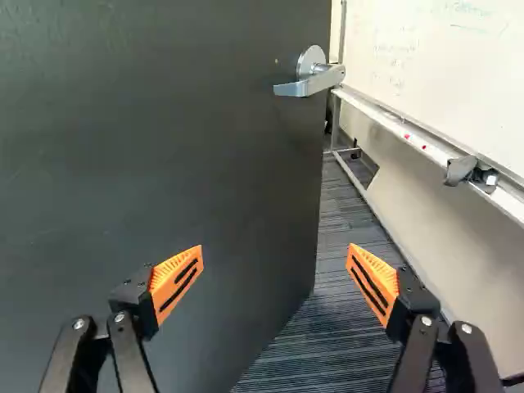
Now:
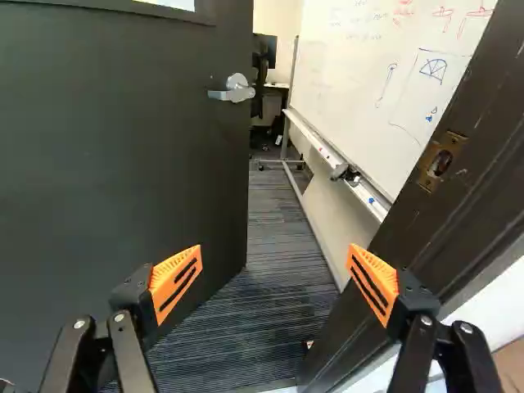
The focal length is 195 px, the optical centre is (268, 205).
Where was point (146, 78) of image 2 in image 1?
[180, 84]
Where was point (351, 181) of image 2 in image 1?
[482, 184]
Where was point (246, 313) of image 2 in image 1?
[324, 356]
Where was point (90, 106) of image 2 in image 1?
[92, 159]
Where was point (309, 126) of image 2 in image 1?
[378, 105]
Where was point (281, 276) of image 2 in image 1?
[359, 303]
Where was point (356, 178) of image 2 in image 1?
[490, 178]
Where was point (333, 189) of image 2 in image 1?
[421, 186]
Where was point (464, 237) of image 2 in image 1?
out of view
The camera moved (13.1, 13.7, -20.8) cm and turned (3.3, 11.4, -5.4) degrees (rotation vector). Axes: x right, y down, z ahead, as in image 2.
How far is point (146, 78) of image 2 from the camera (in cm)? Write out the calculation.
Match in image 1: (180, 84)
Lens distortion: small
Without the rotation = (180, 84) rotated by (-3.3, -11.4, 5.4) degrees = (145, 77)
Disparity in x = 145 - 146 = -1 px, too small to triangulate
Depth by eye ≈ 42.8 cm
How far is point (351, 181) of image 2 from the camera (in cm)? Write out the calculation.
Match in image 1: (482, 184)
Lens distortion: too large to triangulate
Depth by eye ≈ 87.7 cm
